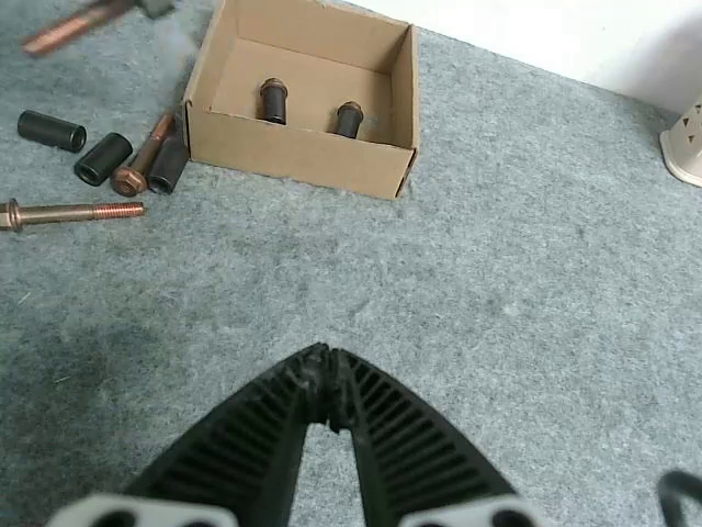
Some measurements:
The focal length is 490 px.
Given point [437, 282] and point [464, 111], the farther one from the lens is point [464, 111].
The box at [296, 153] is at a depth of 0.330 metres.
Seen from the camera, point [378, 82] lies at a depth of 0.436 metres.
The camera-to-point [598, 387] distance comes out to 0.322 metres.
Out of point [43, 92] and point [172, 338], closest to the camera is point [172, 338].
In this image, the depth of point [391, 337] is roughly 0.302 metres.
